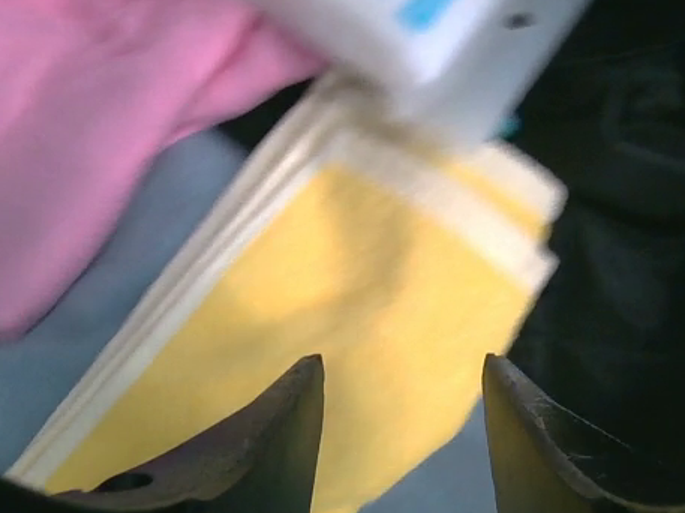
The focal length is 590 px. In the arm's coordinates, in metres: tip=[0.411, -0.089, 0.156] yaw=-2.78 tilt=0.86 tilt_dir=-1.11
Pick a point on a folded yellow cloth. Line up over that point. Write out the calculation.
Folded yellow cloth: at (375, 291)
Where the gripper would land: (431, 329)
Offset right in the picture ≈ -0.020 m
Offset up in the picture ≈ 0.014 m
Picture right, in the arm's axes = (cos(yaw), sin(yaw)) = (cos(-2.78), sin(-2.78)) = (-0.935, -0.354)
Picture up, in the arm's axes = (-sin(yaw), cos(yaw)) = (0.354, -0.935)
Move = offset right × picture right + offset up × picture up = -0.020 × (-0.935, -0.354) + 0.014 × (0.354, -0.935) = (0.024, -0.006) m
Target = tip + move = (0.411, -0.089) + (0.024, -0.006) = (0.435, -0.095) m
Distance to move = √(0.024² + (-0.006)²) = 0.025 m
Lined up before moving (within 0.02 m)? 0.025 ≥ 0.02, so no
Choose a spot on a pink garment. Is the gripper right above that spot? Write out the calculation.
Pink garment: at (62, 96)
Where the gripper would land: (431, 329)
Offset right in the picture ≈ -0.152 m
Offset up in the picture ≈ 0.095 m
Picture right, in the arm's axes = (cos(yaw), sin(yaw)) = (cos(-2.78), sin(-2.78)) = (-0.935, -0.354)
Picture up, in the arm's axes = (-sin(yaw), cos(yaw)) = (0.354, -0.935)
Move = offset right × picture right + offset up × picture up = -0.152 × (-0.935, -0.354) + 0.095 × (0.354, -0.935) = (0.176, -0.035) m
Target = tip + move = (0.411, -0.089) + (0.176, -0.035) = (0.587, -0.124) m
Distance to move = √(0.176² + (-0.035)²) = 0.179 m
Lined up (within 0.02 m)? 0.179 ≥ 0.02, so no
